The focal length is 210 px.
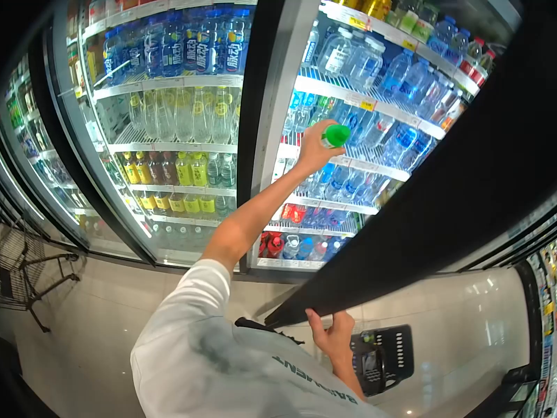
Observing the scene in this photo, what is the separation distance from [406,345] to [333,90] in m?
1.598

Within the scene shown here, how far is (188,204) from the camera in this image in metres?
1.035

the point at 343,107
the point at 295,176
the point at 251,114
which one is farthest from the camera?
the point at 343,107

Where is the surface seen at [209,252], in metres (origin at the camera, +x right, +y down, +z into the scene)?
(-0.128, 0.077, 0.375)

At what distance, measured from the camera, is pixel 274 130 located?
1.600 ft

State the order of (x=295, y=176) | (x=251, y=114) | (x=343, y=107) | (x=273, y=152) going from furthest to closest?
(x=343, y=107) > (x=273, y=152) > (x=295, y=176) > (x=251, y=114)

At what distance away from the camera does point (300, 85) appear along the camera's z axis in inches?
20.48

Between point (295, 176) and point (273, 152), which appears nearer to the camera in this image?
point (295, 176)

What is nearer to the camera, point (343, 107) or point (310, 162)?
point (310, 162)

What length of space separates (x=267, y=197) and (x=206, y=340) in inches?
11.86

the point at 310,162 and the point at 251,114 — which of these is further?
the point at 310,162

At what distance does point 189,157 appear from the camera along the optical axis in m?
0.836

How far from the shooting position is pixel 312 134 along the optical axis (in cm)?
46.5

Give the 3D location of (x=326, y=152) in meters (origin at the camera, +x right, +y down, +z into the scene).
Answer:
(0.108, -0.131, 0.467)

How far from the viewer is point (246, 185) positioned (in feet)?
1.903

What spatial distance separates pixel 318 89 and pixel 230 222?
1.390 feet

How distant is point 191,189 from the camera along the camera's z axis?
91.2 centimetres

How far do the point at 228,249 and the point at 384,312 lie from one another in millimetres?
1912

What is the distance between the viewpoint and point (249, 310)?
159.3cm

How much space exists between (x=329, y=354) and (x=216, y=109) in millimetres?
717

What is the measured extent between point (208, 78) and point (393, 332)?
1.837m

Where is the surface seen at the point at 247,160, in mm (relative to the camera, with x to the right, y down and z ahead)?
(-75, -118, 509)

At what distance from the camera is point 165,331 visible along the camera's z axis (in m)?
0.167
